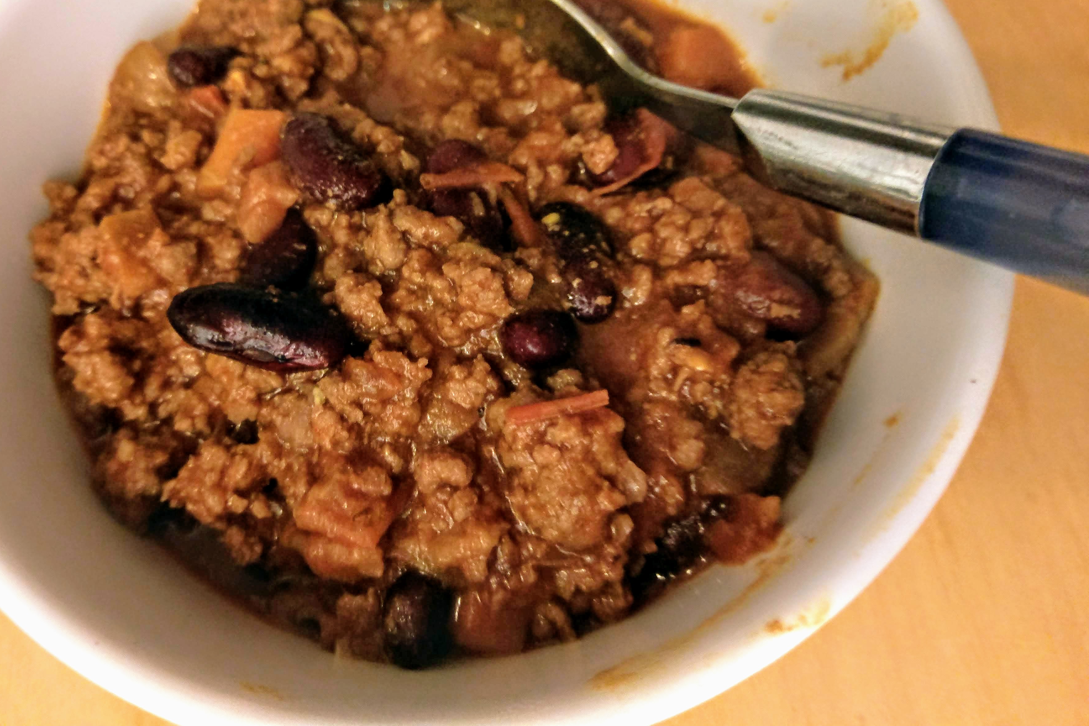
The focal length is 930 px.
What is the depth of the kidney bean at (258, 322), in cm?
11.6
